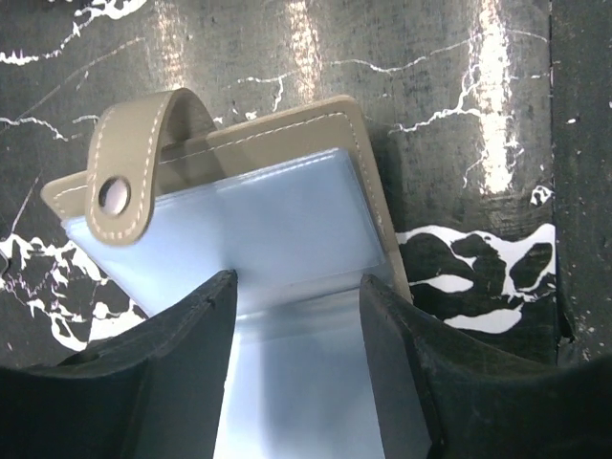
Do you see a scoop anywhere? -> No.
How much distance separates the camera from the taupe card holder @ column 287, row 153? Roughly is fine. (Use "n/a" if it's out of view.) -> 5 inches.
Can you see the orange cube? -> No.
